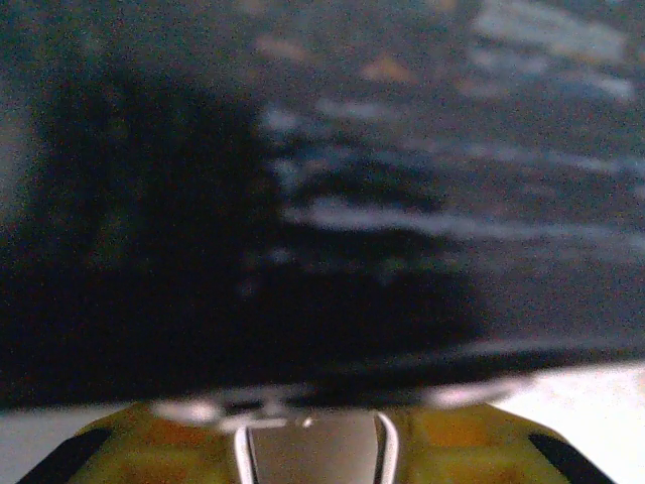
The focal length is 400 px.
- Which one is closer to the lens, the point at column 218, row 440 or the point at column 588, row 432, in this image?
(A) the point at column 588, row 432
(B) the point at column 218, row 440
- B
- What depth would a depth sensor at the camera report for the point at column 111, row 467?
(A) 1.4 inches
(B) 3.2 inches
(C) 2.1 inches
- C
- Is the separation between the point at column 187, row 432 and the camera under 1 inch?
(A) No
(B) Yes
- A
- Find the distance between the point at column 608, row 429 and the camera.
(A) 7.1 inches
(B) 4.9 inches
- B
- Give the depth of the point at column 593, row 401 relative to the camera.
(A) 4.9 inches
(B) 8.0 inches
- A
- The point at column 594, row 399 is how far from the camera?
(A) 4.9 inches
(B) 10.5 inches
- A
